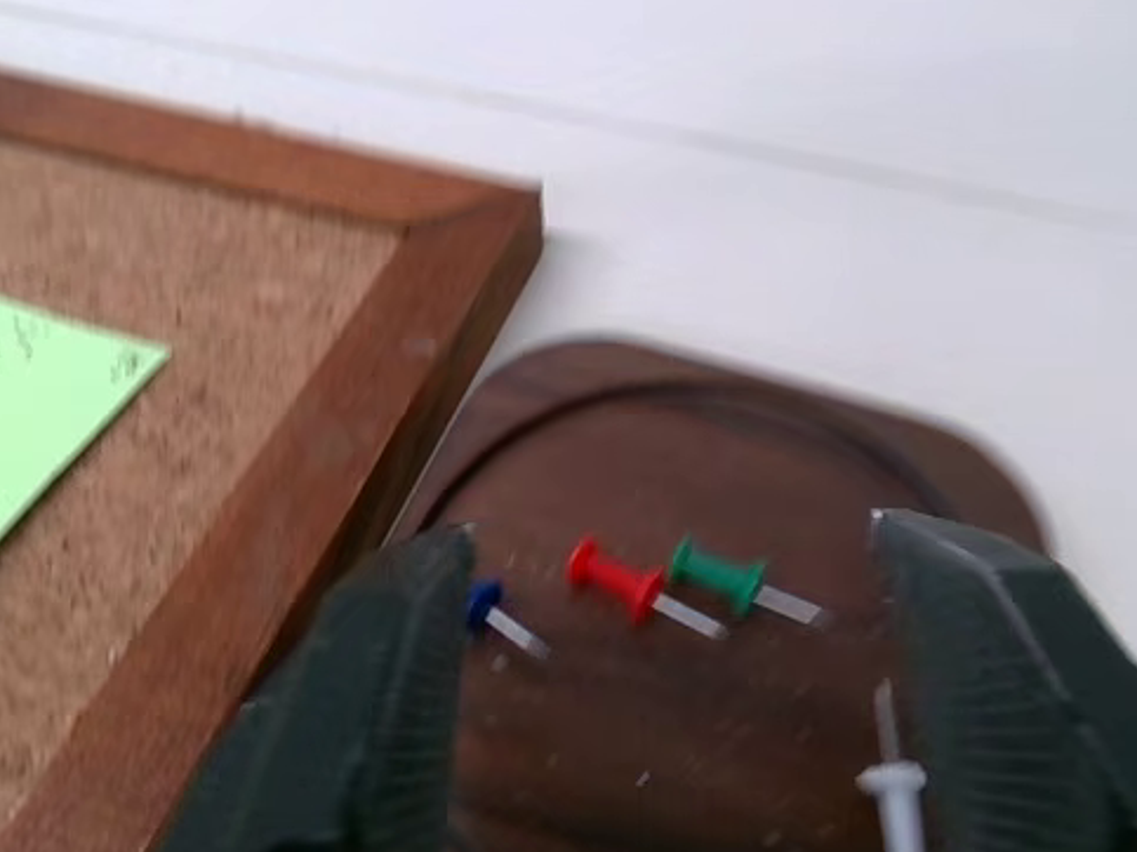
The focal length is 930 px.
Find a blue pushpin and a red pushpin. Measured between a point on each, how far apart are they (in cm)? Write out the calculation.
Blue pushpin: at (486, 615), depth ~ 13.0 cm
Red pushpin: at (636, 587), depth ~ 13.1 cm
Difference in the image plane ~ 2.1 cm
Depth difference = 13.1 - 13.0 = 0.1 cm
Total distance = sqrt(difference in the image plane**2 + depth difference**2) = sqrt(2.1**2 + 0.1**2) = 2.1 cm
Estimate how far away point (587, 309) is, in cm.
17.7
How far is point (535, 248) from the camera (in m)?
0.18
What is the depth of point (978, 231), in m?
0.19
